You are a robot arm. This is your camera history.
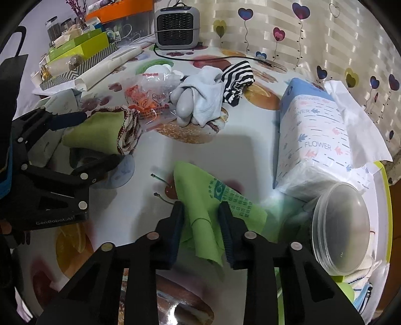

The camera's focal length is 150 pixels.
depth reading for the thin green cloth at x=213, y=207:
12.0 cm
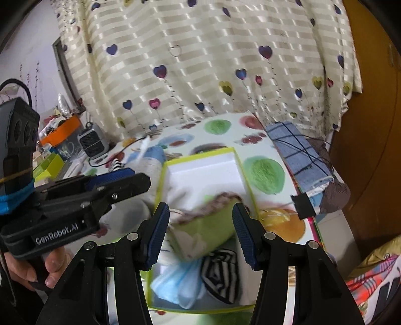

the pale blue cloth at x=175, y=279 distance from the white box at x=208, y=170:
22.6 cm
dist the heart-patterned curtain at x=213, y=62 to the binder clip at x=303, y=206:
58.4 cm
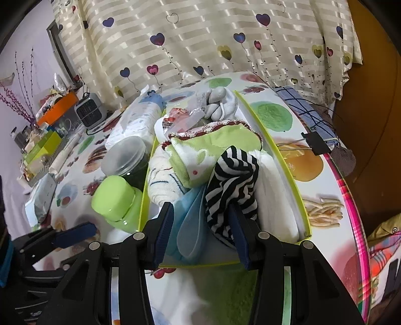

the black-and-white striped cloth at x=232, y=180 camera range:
11.0 cm
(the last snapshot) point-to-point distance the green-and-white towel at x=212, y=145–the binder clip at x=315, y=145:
16.1 cm
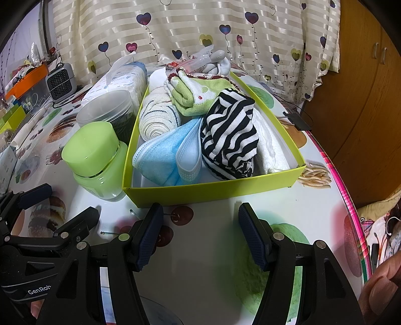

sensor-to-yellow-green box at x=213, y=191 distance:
11.5 cm
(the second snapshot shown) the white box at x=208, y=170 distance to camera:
32.7 cm
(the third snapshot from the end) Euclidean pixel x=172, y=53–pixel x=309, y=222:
65.2 cm
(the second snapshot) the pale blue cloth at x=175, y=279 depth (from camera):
14.6 cm
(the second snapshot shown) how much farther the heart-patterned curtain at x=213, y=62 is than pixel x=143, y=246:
44.0 cm
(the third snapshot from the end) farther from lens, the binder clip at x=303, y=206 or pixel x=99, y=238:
pixel x=99, y=238
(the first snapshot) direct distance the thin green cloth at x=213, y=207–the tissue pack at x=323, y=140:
10.4 cm
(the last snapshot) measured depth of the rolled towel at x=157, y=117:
13.1 cm
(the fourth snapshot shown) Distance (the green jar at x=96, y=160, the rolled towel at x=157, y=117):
6.6 cm
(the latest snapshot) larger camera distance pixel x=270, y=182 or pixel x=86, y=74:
pixel x=86, y=74
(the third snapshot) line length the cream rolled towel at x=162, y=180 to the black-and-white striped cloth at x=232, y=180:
7.4 cm
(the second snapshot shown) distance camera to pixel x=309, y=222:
18.1 cm
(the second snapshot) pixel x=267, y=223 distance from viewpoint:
20.7 cm
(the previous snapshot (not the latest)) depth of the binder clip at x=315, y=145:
17.7 cm
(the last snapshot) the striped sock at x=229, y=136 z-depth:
10.9 cm
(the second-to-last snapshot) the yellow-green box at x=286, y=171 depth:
13.4 cm
